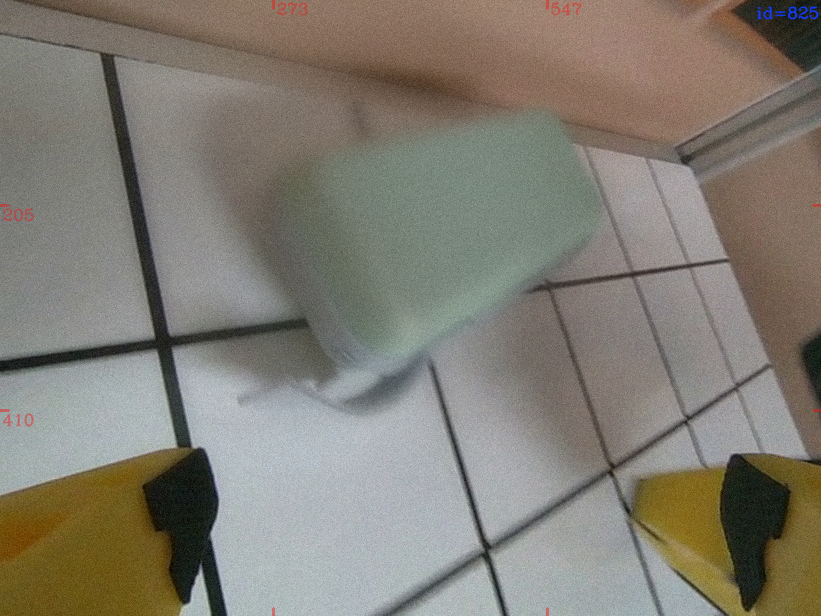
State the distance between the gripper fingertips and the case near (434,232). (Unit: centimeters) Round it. ~11 cm.
